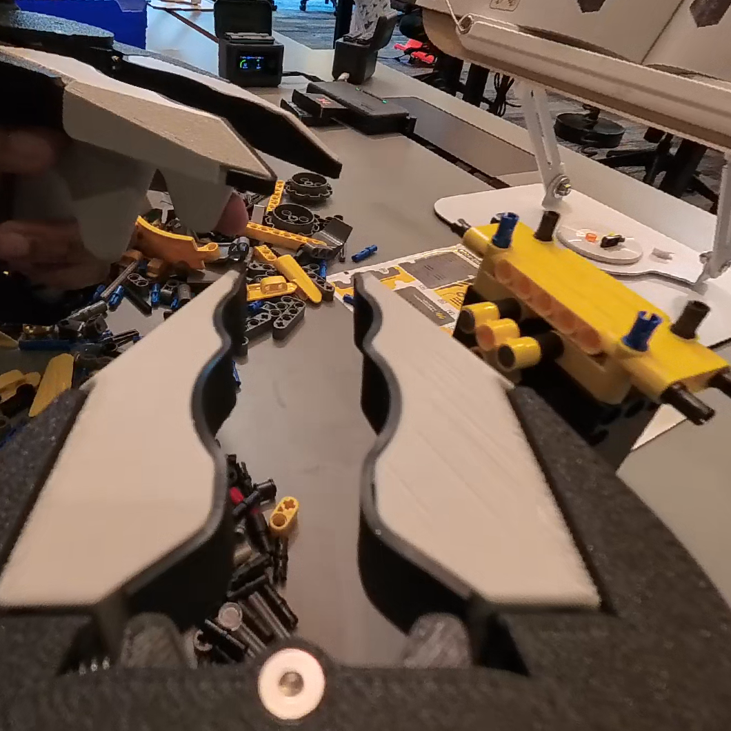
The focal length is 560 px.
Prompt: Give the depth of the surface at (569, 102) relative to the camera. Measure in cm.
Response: 366.1 cm

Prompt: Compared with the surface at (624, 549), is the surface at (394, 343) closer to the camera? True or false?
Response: false

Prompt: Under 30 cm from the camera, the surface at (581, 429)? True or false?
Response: true

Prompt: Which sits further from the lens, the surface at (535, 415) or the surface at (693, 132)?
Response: the surface at (693, 132)

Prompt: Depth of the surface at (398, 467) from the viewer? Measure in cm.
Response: 8.2 cm

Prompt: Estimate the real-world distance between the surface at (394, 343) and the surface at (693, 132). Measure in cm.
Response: 26.3 cm

